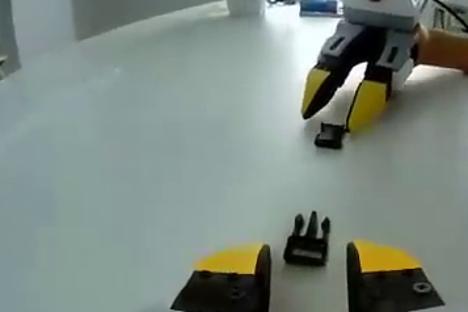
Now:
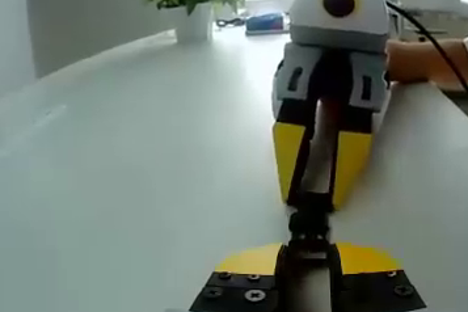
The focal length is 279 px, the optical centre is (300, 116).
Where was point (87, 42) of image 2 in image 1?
[129, 9]
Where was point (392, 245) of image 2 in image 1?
[456, 221]
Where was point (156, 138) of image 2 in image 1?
[224, 105]
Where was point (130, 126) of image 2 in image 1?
[194, 91]
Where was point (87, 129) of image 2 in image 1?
[145, 90]
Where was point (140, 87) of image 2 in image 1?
[198, 55]
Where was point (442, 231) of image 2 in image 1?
out of view
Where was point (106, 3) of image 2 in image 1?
out of view
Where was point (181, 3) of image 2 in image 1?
out of view
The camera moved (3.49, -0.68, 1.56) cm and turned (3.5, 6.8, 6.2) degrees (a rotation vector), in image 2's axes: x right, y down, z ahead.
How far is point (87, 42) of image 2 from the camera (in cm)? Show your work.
Same point in image 1: (129, 9)
Lens distortion: too large to triangulate
Depth by eye ~ 247.3 cm
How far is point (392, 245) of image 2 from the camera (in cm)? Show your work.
Same point in image 1: (456, 221)
Lens distortion: too large to triangulate
Depth by eye ~ 13.5 cm
